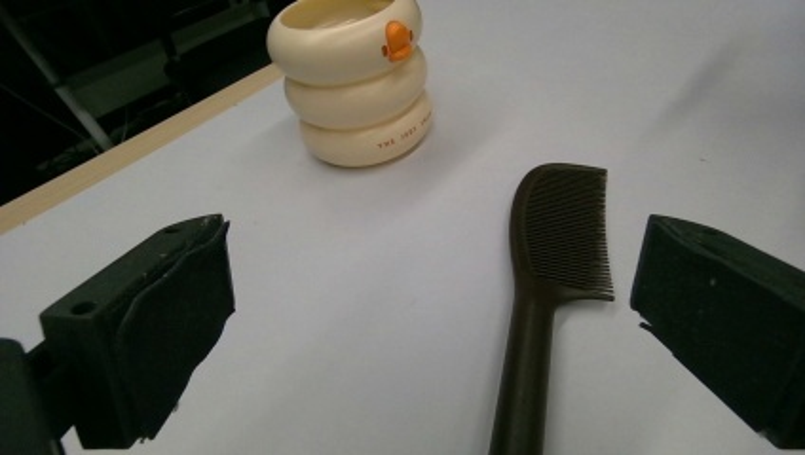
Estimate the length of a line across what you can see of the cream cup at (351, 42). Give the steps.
Actual span ≈ 9.6 cm
Edge pixels: (266, 42), (416, 42)
Apparent span = 416 - 266 = 150 px
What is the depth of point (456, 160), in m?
0.29
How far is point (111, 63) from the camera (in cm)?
139.8
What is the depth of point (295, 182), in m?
0.30
